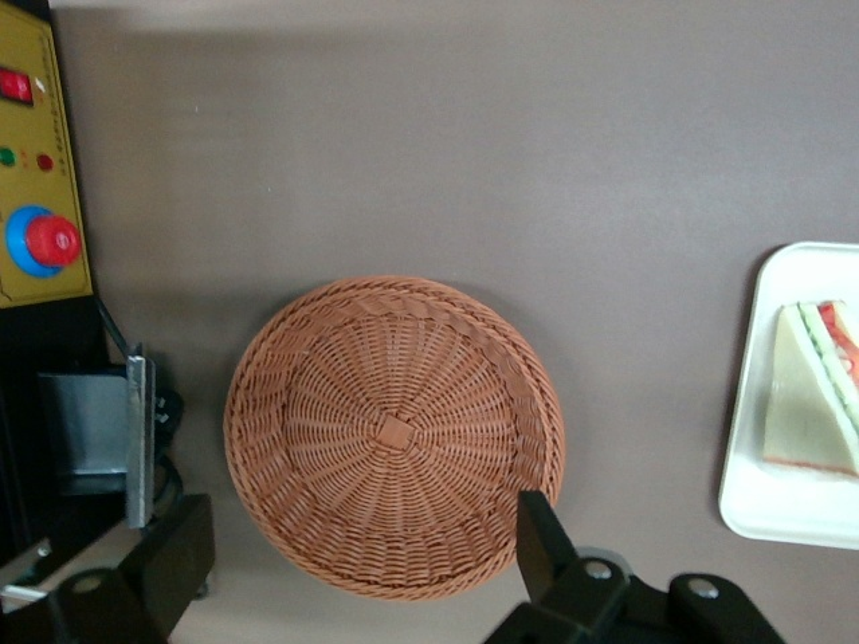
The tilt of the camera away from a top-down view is 12 degrees.
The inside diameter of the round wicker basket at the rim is 27.2 cm.
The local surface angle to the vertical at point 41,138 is 1 degree.
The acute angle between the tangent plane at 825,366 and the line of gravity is 40 degrees.
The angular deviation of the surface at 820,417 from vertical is 8 degrees.
